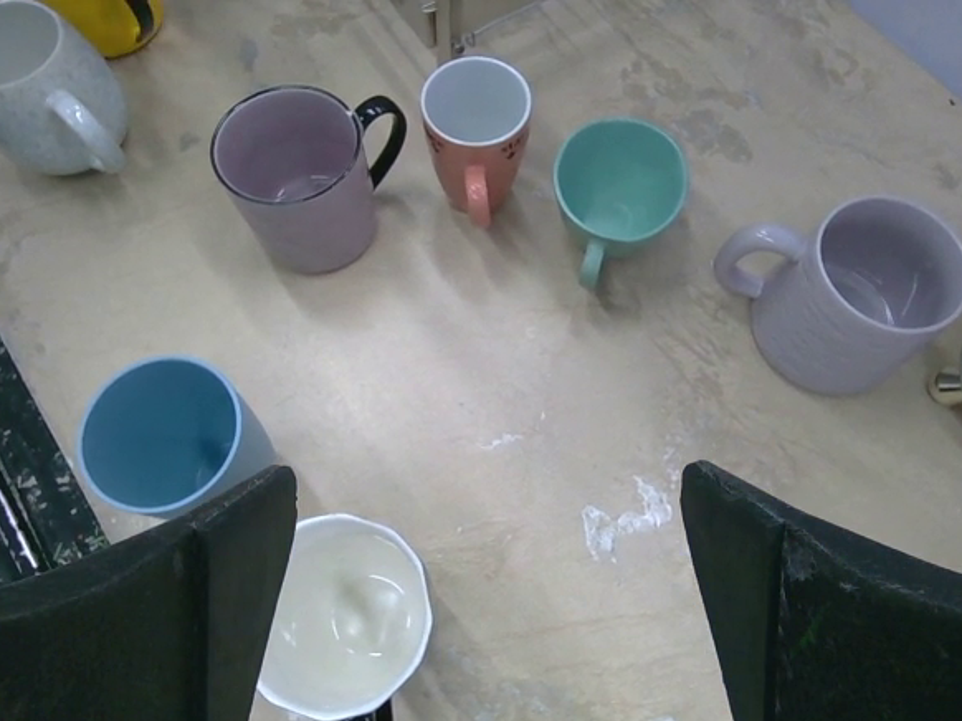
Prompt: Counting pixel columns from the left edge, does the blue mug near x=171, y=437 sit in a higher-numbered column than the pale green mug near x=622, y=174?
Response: no

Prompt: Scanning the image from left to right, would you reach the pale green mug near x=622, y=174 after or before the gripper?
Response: after

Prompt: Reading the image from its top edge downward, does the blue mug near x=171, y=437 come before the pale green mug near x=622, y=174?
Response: no

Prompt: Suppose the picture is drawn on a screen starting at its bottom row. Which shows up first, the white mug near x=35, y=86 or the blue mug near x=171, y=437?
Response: the blue mug

